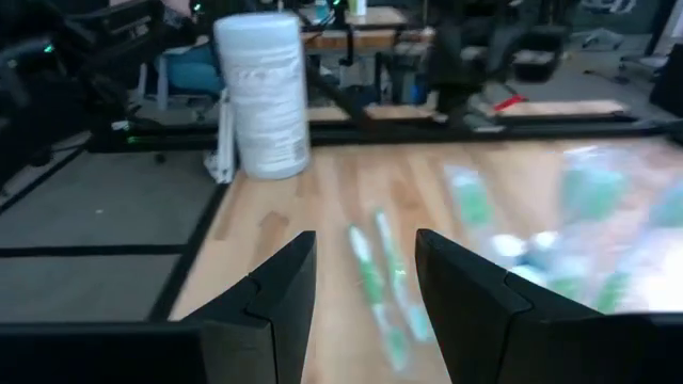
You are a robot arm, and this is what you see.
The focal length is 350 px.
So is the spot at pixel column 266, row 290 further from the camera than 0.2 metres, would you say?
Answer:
No
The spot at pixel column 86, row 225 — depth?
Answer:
1.519 metres
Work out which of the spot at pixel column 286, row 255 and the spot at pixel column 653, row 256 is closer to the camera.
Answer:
The spot at pixel column 286, row 255
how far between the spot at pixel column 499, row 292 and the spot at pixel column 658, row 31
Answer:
5.120 metres
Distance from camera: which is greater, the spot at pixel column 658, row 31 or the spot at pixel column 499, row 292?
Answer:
The spot at pixel column 658, row 31
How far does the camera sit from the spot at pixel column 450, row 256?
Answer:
0.088 metres
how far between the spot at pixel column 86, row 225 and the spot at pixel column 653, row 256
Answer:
1.859 metres
